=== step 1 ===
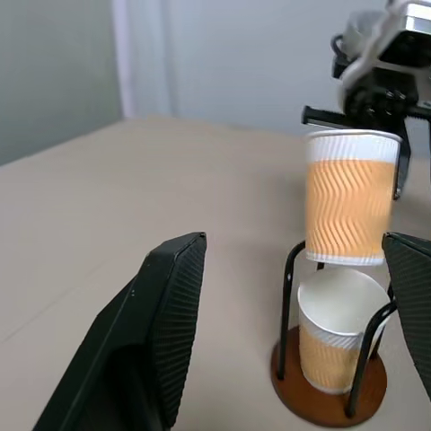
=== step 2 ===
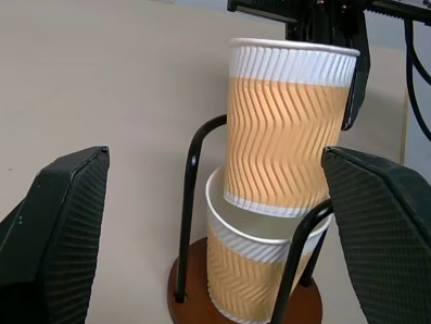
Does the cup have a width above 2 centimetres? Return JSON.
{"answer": true}
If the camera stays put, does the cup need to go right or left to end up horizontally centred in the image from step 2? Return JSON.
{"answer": "left"}
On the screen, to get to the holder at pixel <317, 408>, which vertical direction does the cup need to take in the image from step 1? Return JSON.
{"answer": "down"}
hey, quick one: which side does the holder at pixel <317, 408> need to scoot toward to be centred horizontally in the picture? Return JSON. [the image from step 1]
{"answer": "left"}
